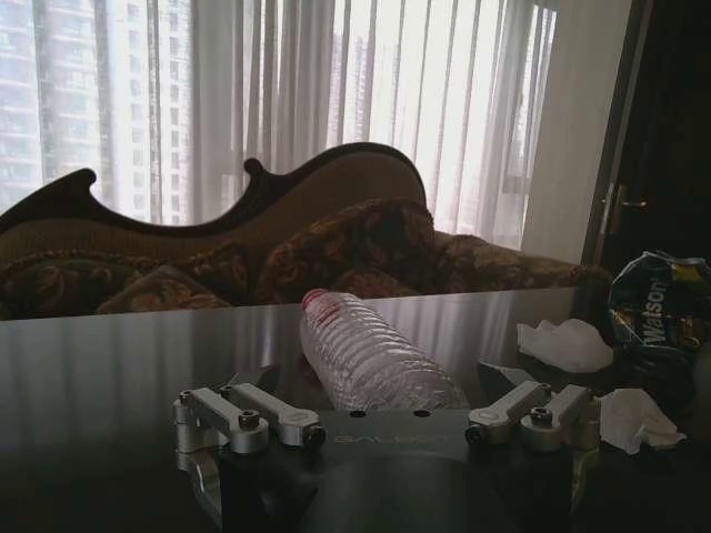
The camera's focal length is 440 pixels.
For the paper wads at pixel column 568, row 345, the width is 4.4 cm.
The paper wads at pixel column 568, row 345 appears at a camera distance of 37.7 cm.
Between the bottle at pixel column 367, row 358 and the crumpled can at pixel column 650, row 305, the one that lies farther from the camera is the crumpled can.
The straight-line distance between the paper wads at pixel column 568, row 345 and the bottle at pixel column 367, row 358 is 22.3 cm.
